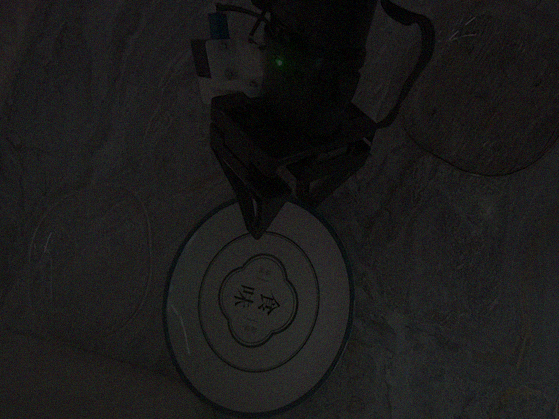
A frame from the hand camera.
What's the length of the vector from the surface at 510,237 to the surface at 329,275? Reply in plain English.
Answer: I get 15.5 cm.
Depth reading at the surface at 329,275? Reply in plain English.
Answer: Around 32.1 cm.
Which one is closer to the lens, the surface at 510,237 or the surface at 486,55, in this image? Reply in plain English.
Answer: The surface at 510,237 is nearer.
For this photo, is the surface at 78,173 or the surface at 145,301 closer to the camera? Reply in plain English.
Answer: That's the surface at 145,301.
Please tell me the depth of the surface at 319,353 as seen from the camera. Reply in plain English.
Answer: Somewhere near 31.0 cm.
